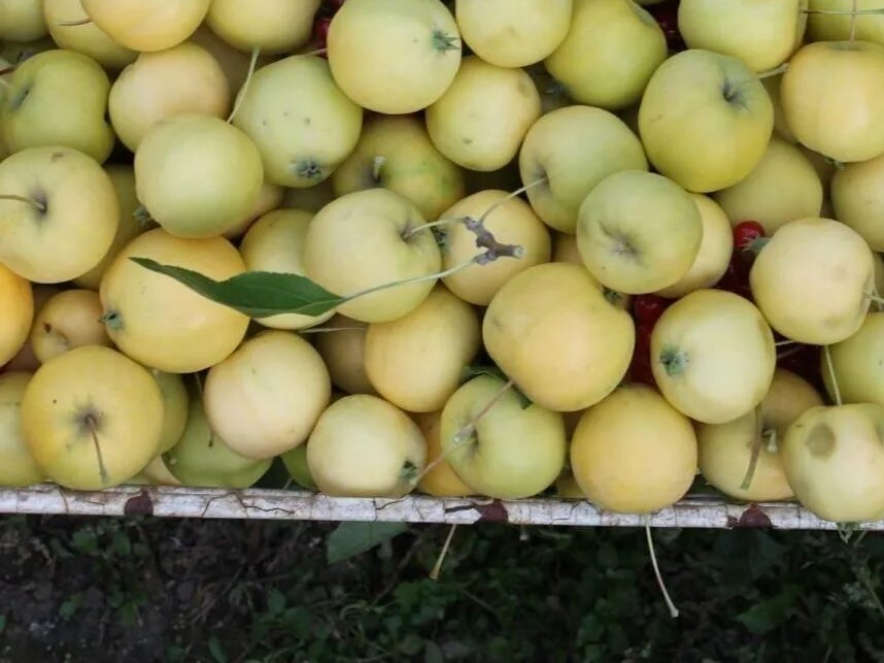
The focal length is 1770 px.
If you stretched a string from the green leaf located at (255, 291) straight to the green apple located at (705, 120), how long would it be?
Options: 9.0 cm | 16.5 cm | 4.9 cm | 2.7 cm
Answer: 16.5 cm
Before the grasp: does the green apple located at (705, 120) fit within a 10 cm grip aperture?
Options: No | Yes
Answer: Yes
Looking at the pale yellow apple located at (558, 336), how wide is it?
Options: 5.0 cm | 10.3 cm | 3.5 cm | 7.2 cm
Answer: 5.0 cm
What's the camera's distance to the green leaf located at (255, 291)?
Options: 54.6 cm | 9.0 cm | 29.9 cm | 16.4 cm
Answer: 54.6 cm
